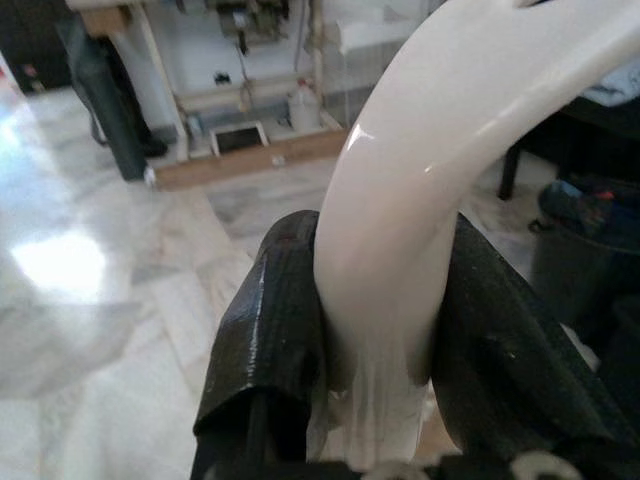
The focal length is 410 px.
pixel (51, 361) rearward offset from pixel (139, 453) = 193 millimetres
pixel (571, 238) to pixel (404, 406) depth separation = 786 millimetres
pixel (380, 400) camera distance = 74 millimetres
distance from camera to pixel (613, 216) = 859 millimetres
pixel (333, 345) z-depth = 70 millimetres
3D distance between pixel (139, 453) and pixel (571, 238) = 996 millimetres
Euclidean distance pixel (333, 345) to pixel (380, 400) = 15 millimetres
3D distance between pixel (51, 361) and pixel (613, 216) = 1340 millimetres
